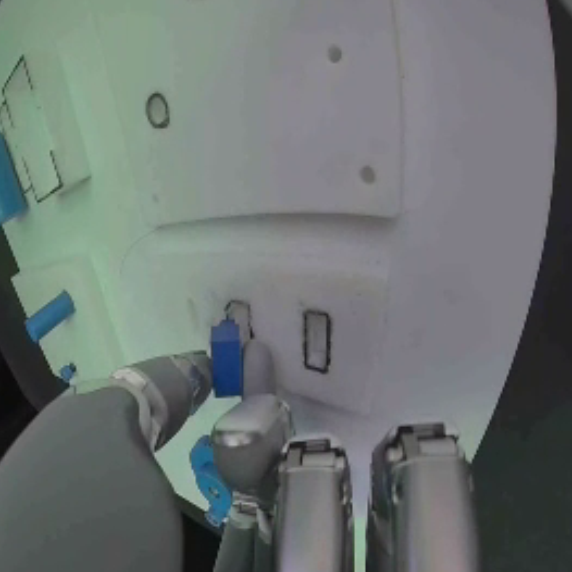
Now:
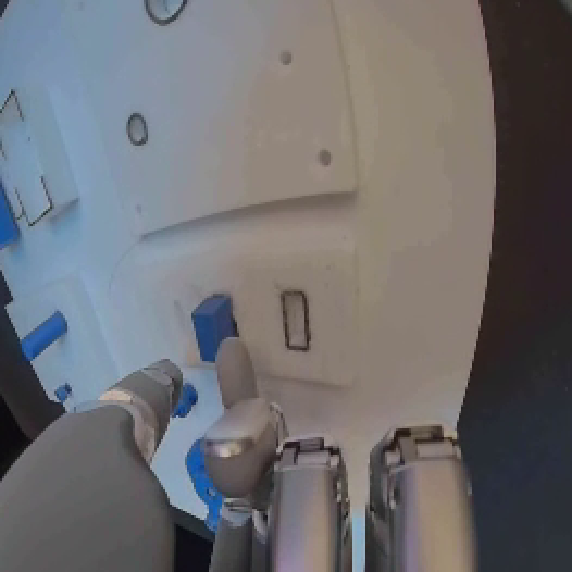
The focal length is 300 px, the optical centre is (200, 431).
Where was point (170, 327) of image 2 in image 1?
[182, 323]
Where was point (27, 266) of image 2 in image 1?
[34, 240]
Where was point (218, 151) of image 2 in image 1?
[248, 147]
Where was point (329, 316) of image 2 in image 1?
[353, 342]
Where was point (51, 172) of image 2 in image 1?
[61, 148]
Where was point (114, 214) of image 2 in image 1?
[128, 198]
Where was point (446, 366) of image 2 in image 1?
[468, 411]
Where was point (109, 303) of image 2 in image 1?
[119, 289]
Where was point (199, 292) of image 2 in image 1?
[215, 294]
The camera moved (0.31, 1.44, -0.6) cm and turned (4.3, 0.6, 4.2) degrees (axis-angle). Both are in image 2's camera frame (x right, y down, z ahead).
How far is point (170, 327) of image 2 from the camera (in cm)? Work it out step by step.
Same point in image 1: (182, 323)
Lens distortion: too large to triangulate
Estimated depth: about 16.7 cm
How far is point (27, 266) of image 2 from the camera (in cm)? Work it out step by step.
Same point in image 1: (34, 240)
Lens distortion: too large to triangulate
Estimated depth: about 21.7 cm
